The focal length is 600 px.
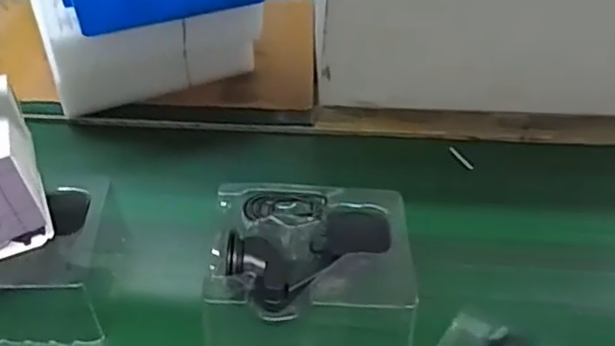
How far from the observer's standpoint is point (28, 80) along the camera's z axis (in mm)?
907

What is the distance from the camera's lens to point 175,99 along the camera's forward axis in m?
0.862

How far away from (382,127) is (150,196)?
0.346 metres

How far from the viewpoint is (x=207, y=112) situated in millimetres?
830

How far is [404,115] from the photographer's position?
83.4 cm

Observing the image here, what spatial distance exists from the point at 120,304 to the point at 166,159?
30.2 centimetres

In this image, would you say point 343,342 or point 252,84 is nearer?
point 343,342

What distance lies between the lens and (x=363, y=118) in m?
0.836

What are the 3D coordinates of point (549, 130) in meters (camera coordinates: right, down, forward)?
(0.322, -0.058, 0.855)

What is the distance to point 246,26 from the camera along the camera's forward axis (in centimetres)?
83.6

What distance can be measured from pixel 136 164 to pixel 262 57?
0.267 metres

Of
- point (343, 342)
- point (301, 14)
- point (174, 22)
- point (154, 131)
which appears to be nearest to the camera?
point (343, 342)

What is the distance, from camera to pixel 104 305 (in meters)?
0.601

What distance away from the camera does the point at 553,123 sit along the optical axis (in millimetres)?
875

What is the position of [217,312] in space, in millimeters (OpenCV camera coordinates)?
(-88, 135, 577)

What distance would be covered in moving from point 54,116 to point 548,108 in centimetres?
70.0

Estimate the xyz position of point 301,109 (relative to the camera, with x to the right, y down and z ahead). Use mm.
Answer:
(-11, -88, 834)

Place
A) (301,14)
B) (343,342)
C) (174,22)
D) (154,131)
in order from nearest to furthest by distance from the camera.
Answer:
(343,342) < (174,22) < (154,131) < (301,14)

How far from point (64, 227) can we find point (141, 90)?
0.991ft

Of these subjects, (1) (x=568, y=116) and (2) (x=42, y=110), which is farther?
(1) (x=568, y=116)

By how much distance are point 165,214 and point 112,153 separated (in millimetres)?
119

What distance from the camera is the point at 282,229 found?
2.014ft

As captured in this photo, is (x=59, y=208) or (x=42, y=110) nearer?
(x=59, y=208)
